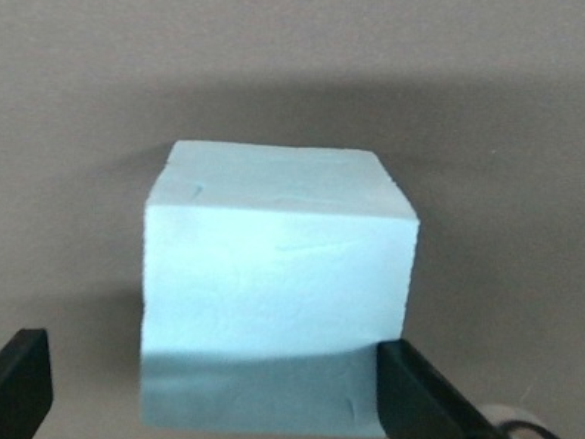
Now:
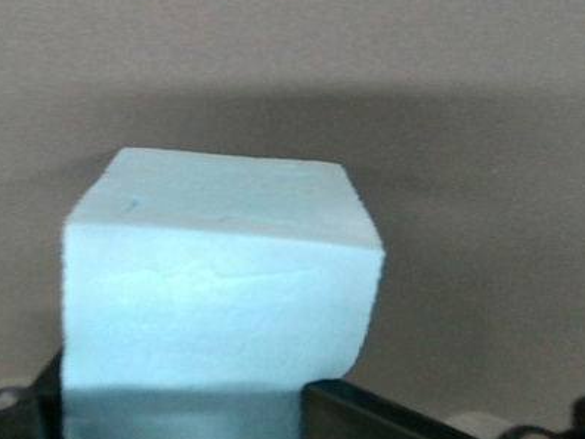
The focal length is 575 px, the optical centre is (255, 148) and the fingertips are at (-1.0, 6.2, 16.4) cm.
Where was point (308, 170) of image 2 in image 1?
[344, 157]
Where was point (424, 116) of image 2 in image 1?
[426, 103]
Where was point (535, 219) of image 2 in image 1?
[534, 194]
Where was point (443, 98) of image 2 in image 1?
[443, 86]
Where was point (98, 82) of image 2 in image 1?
[130, 83]
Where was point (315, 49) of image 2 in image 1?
[324, 46]
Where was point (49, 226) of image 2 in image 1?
[91, 215]
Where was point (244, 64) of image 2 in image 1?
[260, 62]
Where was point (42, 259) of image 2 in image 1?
[85, 244]
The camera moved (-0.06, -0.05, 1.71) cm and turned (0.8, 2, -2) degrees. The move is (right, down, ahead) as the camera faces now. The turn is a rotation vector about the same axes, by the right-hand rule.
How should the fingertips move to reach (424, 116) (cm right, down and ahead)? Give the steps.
Match in image 1: (426, 103)
Lens distortion: small
Without the rotation = (426, 103) rotated by (-0.8, -2, 2) degrees = (406, 117)
Disparity in x = 406 - 424 = -18 px
Pixels from centre = 406 - 255 = 151 px
Depth = (focal length · move right - pixels from centre · move ahead) / disparity = (575 · (-0.06) - 151 · 1.71) / (-18) = (-34.5 - 258.21) / (-18) = -292.71 / (-18) = 16.3 cm
Right of the camera = (x - centre x) · depth / focal length = (424 - 255) · 16.3 / 575 = 4.8 cm
Down from the camera = (y - centre y) · depth / focal length = (116 - 148) · 16.3 / 575 = -0.9 cm
Offset = (right, down, depth) - fingertips = (4.8, -0.9, 16.3) - (-1.0, 6.2, 16.4) = (5.8, -7.1, -0.1) cm
Would the fingertips close on that exact spot? no
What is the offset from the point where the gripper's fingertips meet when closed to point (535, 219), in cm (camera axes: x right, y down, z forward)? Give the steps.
Match in image 1: (534, 194)
Lens distortion: small
Without the rotation = (534, 194) rotated by (-0.8, -2, 2) degrees = (508, 211)
Disparity in x = 508 - 535 = -27 px
Pixels from centre = 508 - 255 = 253 px
Depth = (focal length · move right - pixels from centre · move ahead) / disparity = (575 · (-0.06) - 253 · 1.71) / (-27) = (-34.5 - 432.63) / (-27) = -467.13 / (-27) = 17.3 cm
Right of the camera = (x - centre x) · depth / focal length = (535 - 255) · 17.3 / 575 = 8.4 cm
Down from the camera = (y - centre y) · depth / focal length = (219 - 148) · 17.3 / 575 = 2.1 cm
Offset = (right, down, depth) - fingertips = (8.4, 2.1, 17.3) - (-1.0, 6.2, 16.4) = (9.4, -4.1, 0.9) cm
Would the fingertips close on that exact spot? no
